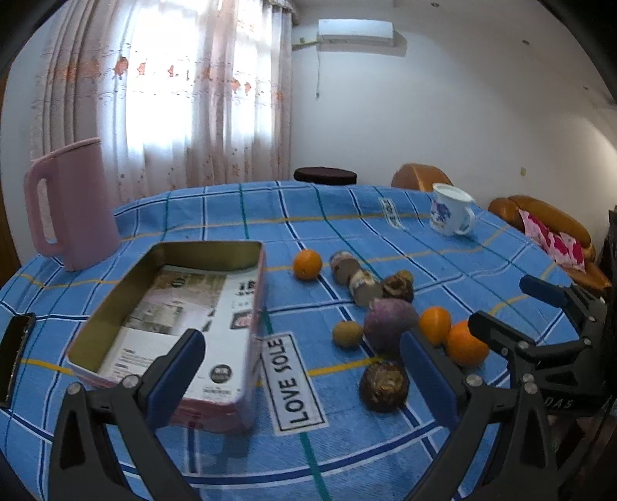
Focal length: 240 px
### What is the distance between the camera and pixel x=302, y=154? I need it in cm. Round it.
246 cm

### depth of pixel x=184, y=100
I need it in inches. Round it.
39 in

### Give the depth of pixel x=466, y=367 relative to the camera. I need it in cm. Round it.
16 cm

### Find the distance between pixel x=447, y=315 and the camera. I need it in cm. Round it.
19 cm

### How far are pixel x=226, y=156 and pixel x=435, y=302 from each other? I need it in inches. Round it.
64 in

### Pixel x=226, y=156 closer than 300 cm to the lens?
yes

